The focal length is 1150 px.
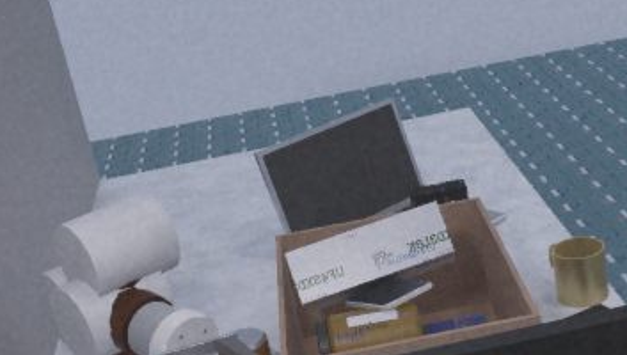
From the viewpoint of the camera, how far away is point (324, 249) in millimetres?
1483

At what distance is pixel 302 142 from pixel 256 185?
0.417 metres

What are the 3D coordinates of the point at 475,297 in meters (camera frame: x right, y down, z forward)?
(0.242, 0.179, 1.710)

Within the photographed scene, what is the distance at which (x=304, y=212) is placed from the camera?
201.1 cm

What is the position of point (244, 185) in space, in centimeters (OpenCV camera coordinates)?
(-14.3, 1.8, 243.7)

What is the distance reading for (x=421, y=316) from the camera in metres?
1.709

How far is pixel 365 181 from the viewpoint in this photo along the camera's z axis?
2.086 metres

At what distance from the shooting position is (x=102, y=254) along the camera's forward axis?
4.496 ft

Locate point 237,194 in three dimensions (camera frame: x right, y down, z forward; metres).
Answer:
(-0.155, 0.035, 2.393)

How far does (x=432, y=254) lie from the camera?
1.464m

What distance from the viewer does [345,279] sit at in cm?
146.9

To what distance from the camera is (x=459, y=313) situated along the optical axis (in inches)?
66.79

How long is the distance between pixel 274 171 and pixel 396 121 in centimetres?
28.3

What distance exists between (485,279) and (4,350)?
683 mm

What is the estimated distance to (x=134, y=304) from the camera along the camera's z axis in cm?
137.5
